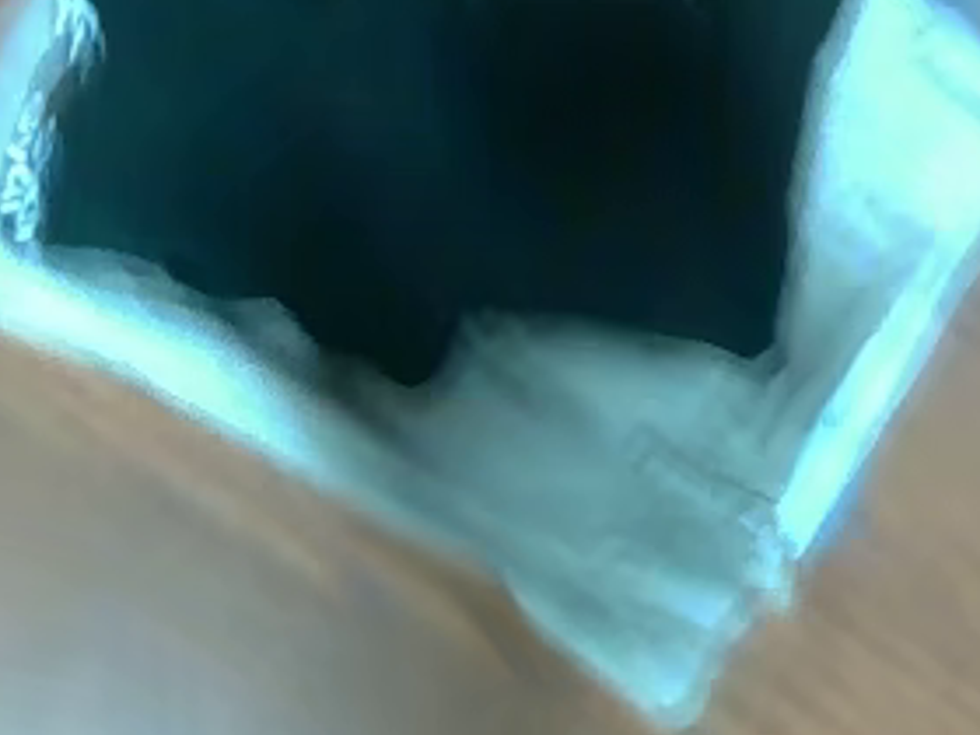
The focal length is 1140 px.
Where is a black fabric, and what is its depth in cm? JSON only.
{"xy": [439, 106], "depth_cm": 28.6}
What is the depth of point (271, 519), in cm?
36.3
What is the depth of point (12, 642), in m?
0.336
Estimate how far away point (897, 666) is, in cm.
41.2
